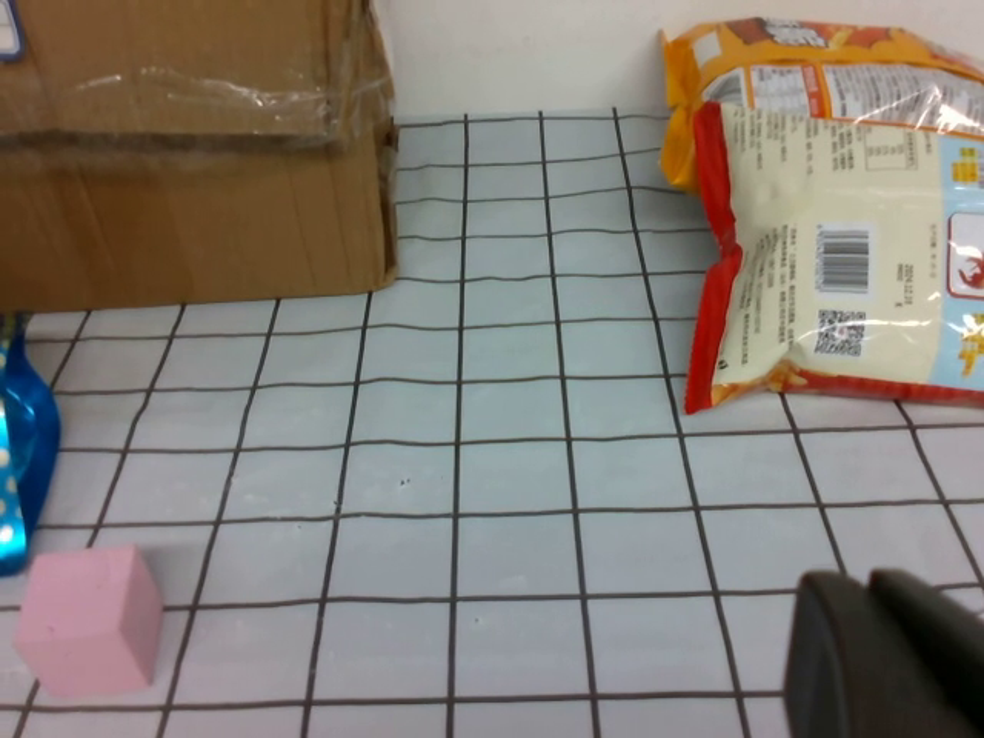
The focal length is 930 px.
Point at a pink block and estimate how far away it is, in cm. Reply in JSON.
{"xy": [86, 637], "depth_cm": 30.8}
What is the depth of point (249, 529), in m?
0.38
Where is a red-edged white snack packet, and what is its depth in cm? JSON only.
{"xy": [846, 285], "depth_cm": 39.4}
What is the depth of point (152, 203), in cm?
43.7
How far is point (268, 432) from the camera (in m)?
0.42
